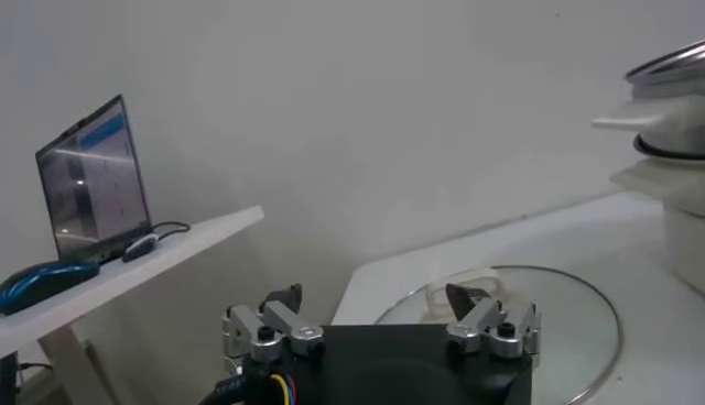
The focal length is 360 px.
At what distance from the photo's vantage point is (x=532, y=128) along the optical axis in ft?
2.136

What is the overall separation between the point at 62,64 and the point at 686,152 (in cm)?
110.9

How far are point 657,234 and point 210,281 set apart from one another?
86.0cm

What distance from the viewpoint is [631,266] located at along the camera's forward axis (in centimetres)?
42.7

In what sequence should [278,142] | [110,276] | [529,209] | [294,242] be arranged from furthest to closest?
[294,242] > [278,142] > [529,209] > [110,276]

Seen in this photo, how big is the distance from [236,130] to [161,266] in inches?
17.56

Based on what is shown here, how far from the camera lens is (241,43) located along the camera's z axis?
722mm

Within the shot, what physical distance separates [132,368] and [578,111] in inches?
49.13

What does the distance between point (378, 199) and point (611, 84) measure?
1.483 ft

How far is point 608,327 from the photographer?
13.83 inches

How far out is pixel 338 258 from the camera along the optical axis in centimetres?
79.5

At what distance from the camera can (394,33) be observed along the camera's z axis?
66.0 centimetres

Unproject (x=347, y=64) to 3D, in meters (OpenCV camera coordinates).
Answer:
(-0.010, -0.274, 0.690)

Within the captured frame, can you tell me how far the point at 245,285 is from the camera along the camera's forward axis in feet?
2.831

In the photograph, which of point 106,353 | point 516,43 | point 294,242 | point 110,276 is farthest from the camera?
point 106,353

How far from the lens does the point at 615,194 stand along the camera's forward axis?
2.090 ft

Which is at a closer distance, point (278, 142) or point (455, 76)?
point (455, 76)

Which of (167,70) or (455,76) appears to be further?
(167,70)

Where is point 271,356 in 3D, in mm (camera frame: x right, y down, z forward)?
(-35, 63, 154)

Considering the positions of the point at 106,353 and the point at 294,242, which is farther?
the point at 106,353

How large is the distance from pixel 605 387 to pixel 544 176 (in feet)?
1.477

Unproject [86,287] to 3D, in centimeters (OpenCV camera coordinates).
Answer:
(-26.4, 7.8, 35.7)

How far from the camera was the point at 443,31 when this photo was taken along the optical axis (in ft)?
2.109
